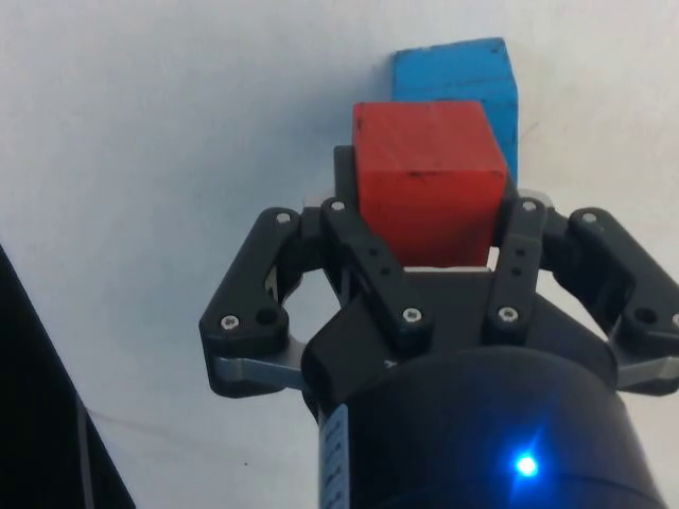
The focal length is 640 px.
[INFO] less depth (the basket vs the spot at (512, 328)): basket not visible
[INFO] the red cube z distance from camera: 7 in
[INFO] sensor-to-blue cube distance: 11 in
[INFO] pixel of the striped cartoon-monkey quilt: not in frame
